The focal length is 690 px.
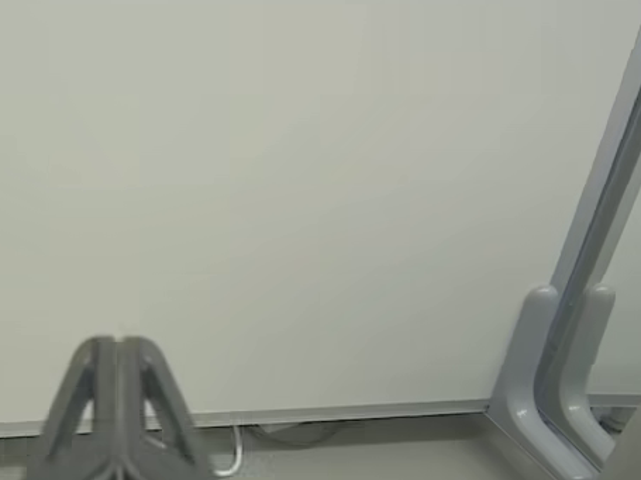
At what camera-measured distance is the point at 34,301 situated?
2.177ft

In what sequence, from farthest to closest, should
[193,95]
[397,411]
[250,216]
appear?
[397,411]
[250,216]
[193,95]

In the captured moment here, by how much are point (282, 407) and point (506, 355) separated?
28.8cm

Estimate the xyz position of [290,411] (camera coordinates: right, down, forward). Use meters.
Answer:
(-0.034, 0.209, 0.839)

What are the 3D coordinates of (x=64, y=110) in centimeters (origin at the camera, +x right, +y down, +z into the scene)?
(-23.1, -12.2, 60.6)

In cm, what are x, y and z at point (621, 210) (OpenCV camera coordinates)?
(33.1, -3.0, 88.6)

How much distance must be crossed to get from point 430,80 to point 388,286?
0.224m

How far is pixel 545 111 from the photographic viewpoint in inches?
31.34

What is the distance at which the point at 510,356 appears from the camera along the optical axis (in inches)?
36.42

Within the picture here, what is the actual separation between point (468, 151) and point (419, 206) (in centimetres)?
7.2

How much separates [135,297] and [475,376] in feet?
1.478

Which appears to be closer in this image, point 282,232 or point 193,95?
point 193,95

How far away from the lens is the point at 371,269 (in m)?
0.796

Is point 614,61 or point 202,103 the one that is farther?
point 614,61

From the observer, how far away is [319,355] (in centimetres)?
82.0

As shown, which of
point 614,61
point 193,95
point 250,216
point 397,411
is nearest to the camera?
point 193,95

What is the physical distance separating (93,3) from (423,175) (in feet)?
1.240

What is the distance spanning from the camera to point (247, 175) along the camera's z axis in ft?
2.292

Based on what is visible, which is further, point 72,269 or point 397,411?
point 397,411

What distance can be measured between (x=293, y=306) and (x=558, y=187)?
12.40 inches

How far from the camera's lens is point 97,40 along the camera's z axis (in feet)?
1.956

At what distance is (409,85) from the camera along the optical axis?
0.727m

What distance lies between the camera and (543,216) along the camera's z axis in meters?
0.852
